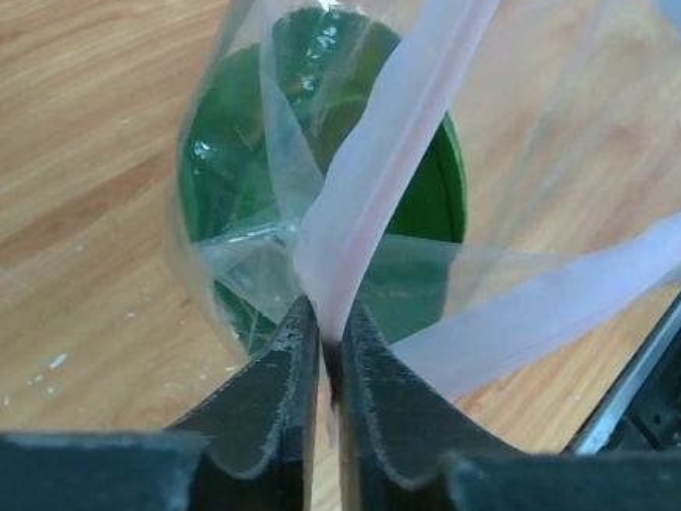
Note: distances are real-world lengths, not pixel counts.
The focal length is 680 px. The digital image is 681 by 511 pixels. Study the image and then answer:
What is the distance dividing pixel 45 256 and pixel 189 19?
16.5 centimetres

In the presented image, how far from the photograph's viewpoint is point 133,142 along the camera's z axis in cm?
35.1

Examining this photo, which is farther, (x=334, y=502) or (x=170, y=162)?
(x=170, y=162)

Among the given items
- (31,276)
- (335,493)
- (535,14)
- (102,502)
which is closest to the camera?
(102,502)

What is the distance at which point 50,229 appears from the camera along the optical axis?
1.048 ft

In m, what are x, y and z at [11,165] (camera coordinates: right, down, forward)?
(-0.158, -0.043, 0.321)

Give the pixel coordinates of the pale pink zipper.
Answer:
(419, 88)

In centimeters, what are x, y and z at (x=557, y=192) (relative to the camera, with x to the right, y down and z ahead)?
(15.2, -4.5, 47.3)

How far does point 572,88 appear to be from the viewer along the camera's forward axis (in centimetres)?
51.6

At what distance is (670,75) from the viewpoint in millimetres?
577

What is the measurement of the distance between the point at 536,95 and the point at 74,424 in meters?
0.38

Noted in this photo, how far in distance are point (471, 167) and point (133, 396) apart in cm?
25.8

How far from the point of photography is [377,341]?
0.12 m

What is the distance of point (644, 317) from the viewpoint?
47.1 cm

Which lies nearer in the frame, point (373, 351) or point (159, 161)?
point (373, 351)

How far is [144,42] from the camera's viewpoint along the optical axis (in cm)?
37.1

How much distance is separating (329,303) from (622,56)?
0.52 metres

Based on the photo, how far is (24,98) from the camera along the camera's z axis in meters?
0.33
